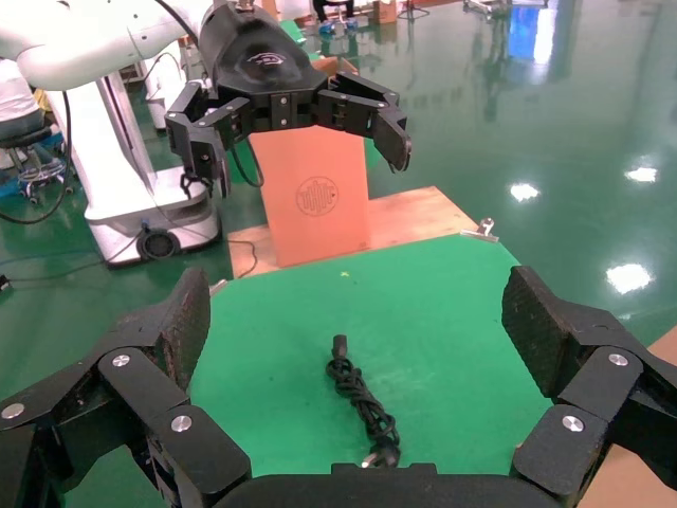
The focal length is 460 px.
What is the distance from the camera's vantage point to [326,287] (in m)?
0.822

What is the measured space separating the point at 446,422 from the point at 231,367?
0.314 meters

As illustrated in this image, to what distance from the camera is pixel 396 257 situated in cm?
88.6

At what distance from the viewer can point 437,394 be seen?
0.618 m

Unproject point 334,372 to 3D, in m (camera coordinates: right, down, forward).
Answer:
(-0.005, 0.165, 0.643)

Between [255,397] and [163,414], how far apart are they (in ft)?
1.895

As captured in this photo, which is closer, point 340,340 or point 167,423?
point 167,423

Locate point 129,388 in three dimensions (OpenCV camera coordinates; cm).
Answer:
(-4.1, 2.6, 8.9)

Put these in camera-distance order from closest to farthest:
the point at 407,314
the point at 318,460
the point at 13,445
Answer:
the point at 13,445 → the point at 318,460 → the point at 407,314

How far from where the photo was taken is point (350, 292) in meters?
0.807

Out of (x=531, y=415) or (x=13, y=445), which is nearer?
(x=13, y=445)

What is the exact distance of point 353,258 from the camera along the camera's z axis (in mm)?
888

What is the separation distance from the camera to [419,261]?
87.5 cm

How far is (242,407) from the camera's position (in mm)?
617

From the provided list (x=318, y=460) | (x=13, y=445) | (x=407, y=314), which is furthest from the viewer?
(x=407, y=314)

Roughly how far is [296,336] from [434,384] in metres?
0.223

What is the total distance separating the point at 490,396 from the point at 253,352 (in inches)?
13.58

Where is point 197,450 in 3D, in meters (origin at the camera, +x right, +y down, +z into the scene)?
(-0.024, 0.033, 0.076)

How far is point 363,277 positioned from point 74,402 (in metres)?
0.755

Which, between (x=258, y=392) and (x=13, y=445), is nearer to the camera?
(x=13, y=445)

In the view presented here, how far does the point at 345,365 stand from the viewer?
2.121 ft

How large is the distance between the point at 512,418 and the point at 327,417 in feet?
0.772

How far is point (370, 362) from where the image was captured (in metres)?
0.672
